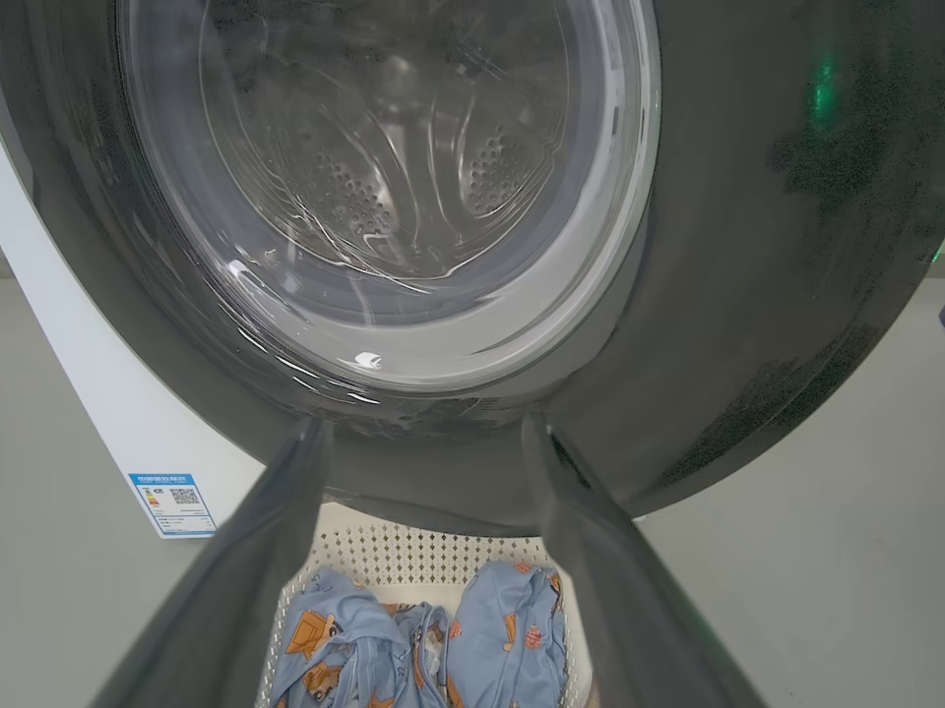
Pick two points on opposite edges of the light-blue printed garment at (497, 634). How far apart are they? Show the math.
True size ≈ 10.0 cm
Edge pixels: (449, 634), (562, 634)
Size in the image = 562 − 449 = 113 px
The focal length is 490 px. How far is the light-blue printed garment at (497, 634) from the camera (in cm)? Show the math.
Distance = focal length × true size / size in the image = 490 × 10.0 / 113 = 43.4 cm
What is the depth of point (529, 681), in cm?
38.3
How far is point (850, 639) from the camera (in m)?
0.467
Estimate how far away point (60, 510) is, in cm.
58.8
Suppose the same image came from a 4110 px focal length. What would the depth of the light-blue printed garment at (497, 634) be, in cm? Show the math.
Distance = focal length × true size / size in the image = 4110 × 10.0 / 113 = 363.7 cm
